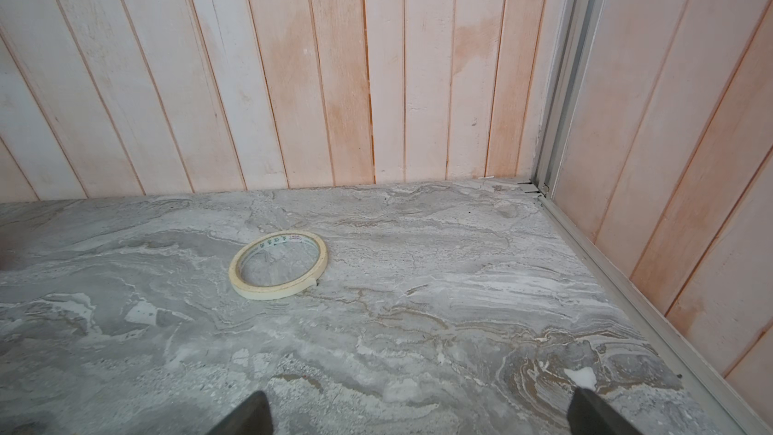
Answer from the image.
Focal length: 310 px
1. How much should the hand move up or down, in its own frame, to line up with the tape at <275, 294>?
Down: 8.4 cm
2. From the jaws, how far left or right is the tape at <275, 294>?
Left: 13.7 cm
